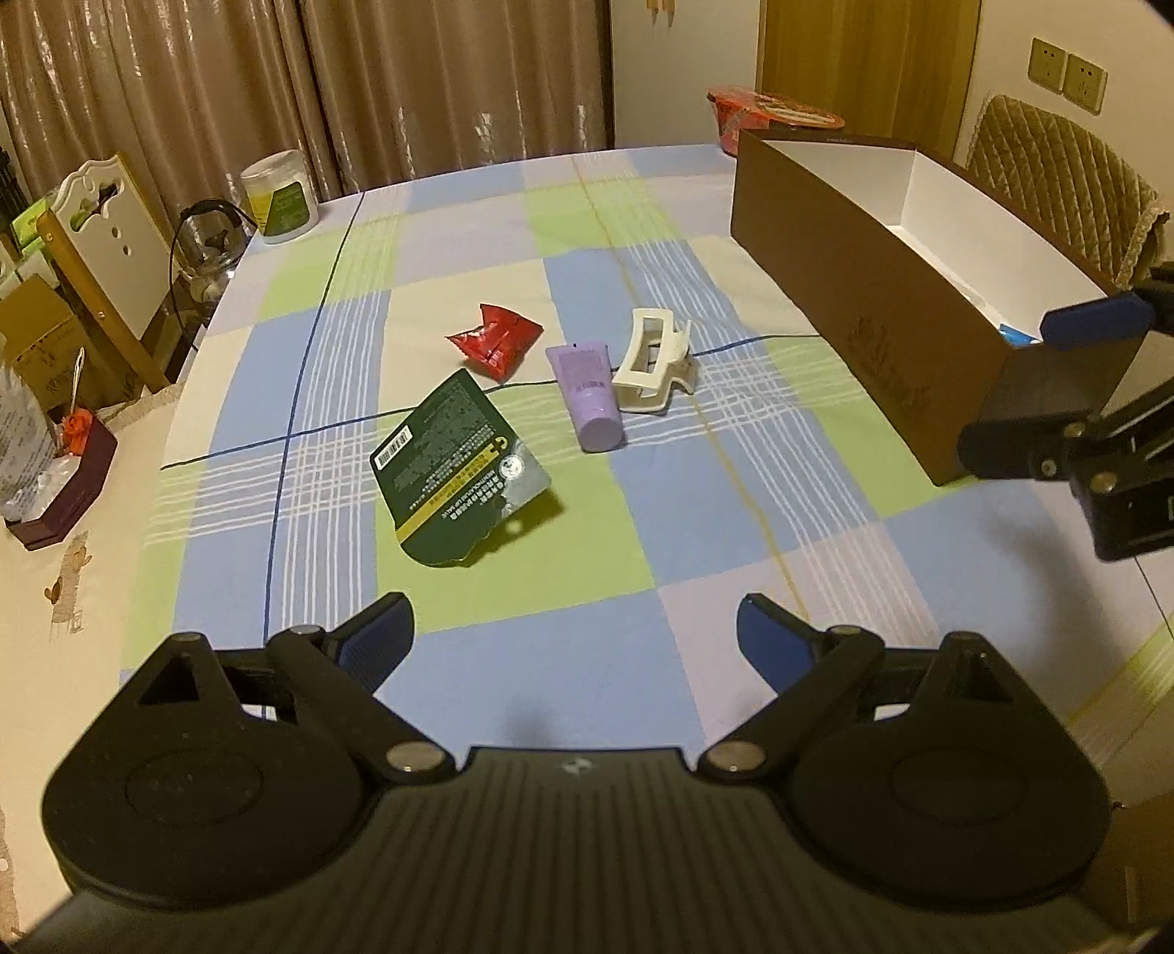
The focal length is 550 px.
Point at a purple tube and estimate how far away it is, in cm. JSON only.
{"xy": [580, 365], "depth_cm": 36.2}
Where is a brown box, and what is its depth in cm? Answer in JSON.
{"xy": [894, 253], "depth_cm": 28.3}
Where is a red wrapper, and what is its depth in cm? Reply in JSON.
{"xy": [495, 346], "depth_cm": 37.6}
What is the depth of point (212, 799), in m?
0.043
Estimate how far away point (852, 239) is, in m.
0.320
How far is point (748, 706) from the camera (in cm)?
23.0
